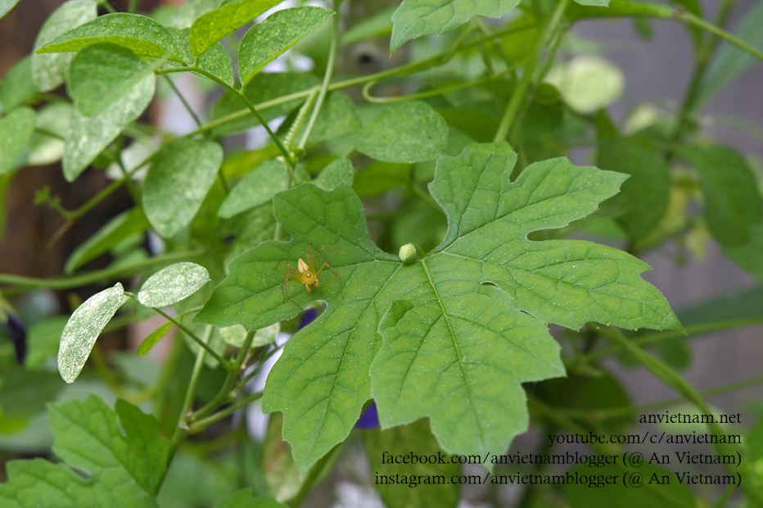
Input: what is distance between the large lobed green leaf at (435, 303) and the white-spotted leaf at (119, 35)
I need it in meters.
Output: 0.085 meters.
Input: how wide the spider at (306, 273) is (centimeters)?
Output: 1.3 centimeters.
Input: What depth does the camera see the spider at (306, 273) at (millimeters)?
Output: 167 millimeters.
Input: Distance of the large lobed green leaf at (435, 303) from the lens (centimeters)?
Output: 16.3 centimeters.
